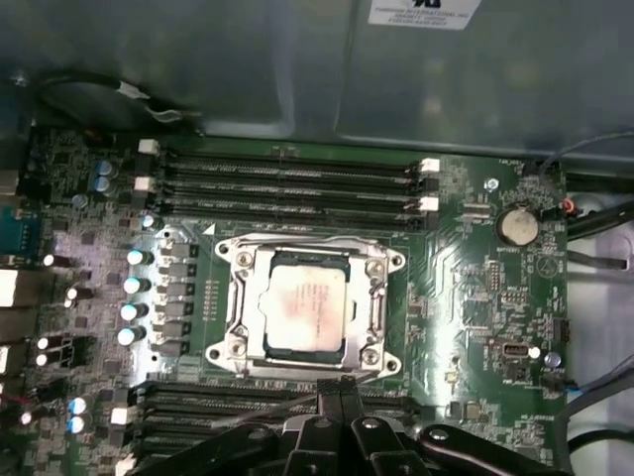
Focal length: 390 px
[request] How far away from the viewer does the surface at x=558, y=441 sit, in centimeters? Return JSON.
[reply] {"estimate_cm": 20.3}
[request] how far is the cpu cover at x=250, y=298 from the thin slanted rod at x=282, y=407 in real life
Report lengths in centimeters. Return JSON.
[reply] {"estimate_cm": 5.7}
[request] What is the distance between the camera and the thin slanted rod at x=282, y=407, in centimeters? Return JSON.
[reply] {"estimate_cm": 20.0}
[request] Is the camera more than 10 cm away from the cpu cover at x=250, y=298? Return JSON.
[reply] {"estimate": true}
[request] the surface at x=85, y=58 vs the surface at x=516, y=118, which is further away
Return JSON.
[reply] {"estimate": "surface at x=516, y=118"}
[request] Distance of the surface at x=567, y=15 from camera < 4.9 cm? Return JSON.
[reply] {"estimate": false}
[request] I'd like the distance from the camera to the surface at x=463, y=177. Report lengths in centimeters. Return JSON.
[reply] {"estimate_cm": 22.1}
